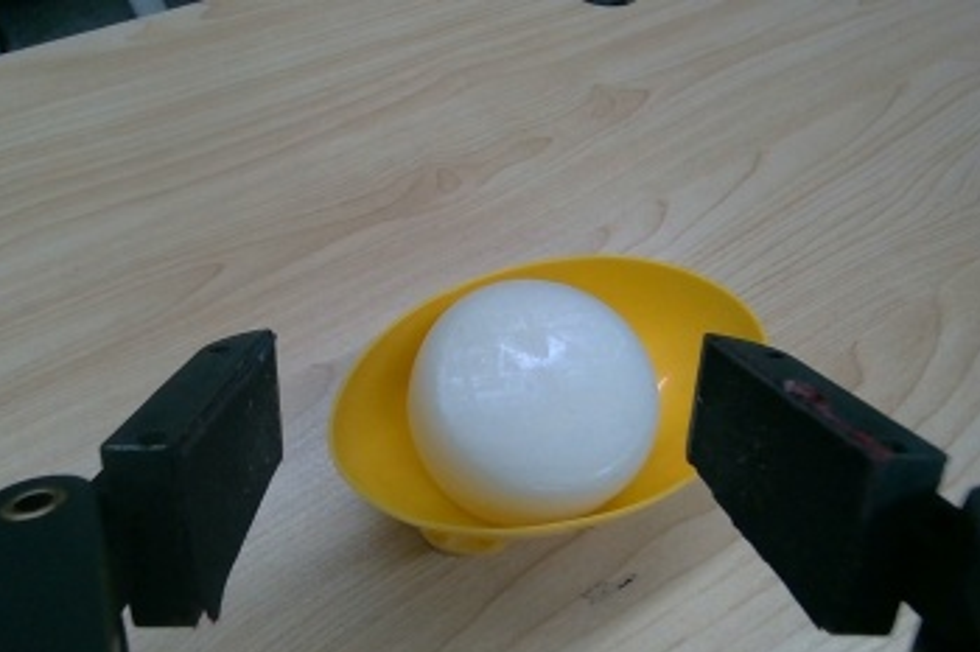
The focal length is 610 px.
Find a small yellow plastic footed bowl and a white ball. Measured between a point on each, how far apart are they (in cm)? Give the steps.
Small yellow plastic footed bowl: pixel (676, 306), depth ≈ 18.7 cm
White ball: pixel (536, 401), depth ≈ 14.9 cm
Gap across the image ≈ 5.6 cm
Depth gap = 18.7 - 14.9 = 3.8 cm
Straight-line distance = sqrt(gap across the image^2 + depth gap^2) = sqrt(5.6^2 + 3.8^2) = 6.8 cm
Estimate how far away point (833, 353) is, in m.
0.237
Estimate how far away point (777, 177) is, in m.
0.286
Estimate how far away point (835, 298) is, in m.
0.252
